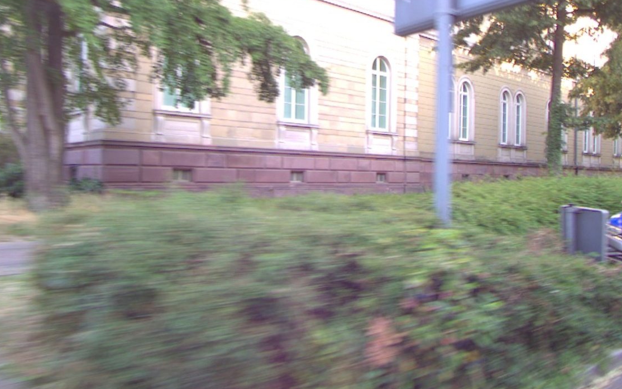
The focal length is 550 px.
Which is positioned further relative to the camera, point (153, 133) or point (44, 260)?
point (153, 133)

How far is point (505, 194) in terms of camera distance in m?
10.3

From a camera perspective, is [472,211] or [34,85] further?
[34,85]

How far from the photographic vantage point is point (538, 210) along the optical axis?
986cm

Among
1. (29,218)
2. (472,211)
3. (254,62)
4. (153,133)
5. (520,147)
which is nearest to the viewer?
(472,211)

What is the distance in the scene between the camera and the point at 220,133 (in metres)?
19.5

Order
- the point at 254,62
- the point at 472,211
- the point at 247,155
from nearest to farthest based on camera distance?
the point at 472,211
the point at 254,62
the point at 247,155

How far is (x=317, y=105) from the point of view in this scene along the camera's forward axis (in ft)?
74.2

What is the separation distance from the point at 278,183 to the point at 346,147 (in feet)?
13.4

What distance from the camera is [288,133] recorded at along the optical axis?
21574 millimetres

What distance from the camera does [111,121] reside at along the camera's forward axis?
656 inches

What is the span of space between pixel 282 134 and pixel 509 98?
19.3 m

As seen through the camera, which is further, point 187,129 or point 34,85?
point 187,129

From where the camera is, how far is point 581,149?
4152 cm

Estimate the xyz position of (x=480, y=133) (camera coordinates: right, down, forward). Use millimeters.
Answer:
(9771, -3414, 32082)

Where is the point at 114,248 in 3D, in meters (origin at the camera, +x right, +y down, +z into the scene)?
(-1.31, 0.34, 3.67)

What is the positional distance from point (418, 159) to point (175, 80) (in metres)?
15.2

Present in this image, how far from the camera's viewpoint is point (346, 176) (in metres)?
23.7

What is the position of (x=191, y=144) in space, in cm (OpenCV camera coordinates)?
(-402, -162, 1844)

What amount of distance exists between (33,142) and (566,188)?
1046 cm

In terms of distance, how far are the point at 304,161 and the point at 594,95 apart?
12110mm

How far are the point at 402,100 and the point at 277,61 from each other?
51.8 feet

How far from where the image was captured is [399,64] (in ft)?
85.4
